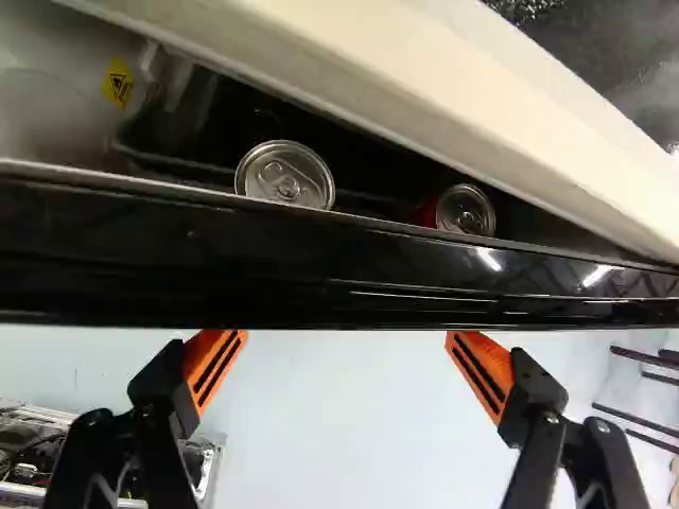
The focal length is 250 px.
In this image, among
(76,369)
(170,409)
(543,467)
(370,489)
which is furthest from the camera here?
(370,489)

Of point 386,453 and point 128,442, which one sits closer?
point 128,442

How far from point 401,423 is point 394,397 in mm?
112

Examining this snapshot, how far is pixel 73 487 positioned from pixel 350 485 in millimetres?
1097

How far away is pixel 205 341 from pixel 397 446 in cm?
108.8

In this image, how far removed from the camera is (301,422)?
2.783ft

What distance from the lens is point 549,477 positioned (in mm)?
80

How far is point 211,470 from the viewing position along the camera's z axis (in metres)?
0.612

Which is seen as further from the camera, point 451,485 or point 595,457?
point 451,485

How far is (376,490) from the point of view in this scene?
927 millimetres

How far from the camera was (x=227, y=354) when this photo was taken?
0.494 ft

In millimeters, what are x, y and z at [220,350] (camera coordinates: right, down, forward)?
(-71, 48, 142)

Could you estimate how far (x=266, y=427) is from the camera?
81.0 cm

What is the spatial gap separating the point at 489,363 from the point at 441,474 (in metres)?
1.251

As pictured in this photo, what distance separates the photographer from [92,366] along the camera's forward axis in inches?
26.30

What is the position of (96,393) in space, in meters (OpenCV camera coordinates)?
(-0.680, 0.350, 0.665)

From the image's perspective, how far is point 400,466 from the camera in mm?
965
